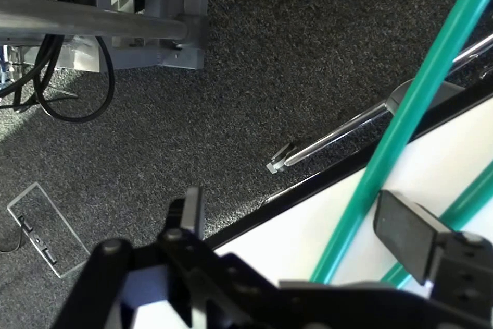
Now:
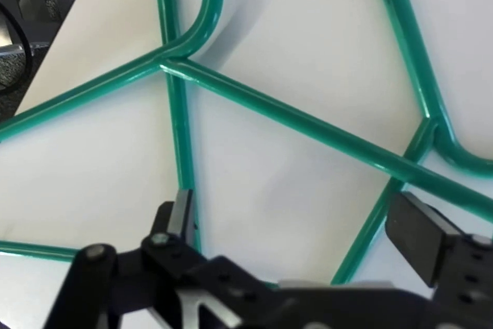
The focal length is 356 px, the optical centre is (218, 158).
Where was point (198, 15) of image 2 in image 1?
hidden
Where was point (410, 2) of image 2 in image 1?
out of view
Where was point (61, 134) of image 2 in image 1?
[173, 323]
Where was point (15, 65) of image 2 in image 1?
hidden
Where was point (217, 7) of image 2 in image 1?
hidden
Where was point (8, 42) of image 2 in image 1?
[96, 69]
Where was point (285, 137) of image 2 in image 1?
out of view
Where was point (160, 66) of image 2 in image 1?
out of view
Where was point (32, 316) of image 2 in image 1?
out of view
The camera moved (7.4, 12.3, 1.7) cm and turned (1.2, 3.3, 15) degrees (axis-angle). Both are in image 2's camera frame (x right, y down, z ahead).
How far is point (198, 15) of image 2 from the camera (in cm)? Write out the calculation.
In image 1: hidden, so can't triangulate
Depth: about 15.8 cm
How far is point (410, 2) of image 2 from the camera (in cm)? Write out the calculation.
In image 1: out of view, so can't triangulate
Depth: about 14.6 cm
